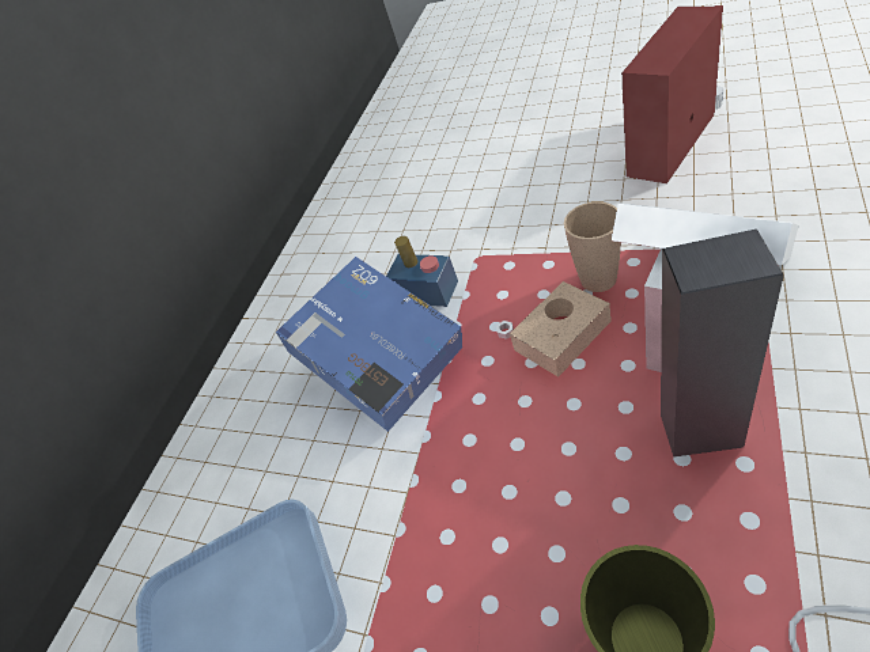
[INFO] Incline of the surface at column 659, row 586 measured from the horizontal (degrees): 82 degrees
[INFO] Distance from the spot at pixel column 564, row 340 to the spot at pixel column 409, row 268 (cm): 20 cm
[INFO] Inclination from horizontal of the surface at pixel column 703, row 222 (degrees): 48 degrees
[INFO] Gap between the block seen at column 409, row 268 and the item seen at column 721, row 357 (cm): 26 cm
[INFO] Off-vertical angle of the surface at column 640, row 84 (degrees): 0 degrees
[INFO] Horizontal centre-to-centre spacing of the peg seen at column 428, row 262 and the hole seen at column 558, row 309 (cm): 15 cm
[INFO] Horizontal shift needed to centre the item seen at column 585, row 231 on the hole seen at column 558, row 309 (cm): 7 cm
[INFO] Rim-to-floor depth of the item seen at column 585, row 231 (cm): 8 cm
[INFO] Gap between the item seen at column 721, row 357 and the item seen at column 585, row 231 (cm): 15 cm
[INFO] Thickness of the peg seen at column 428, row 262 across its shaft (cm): 2 cm
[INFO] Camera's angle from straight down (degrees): 44 degrees
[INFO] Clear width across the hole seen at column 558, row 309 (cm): 3 cm
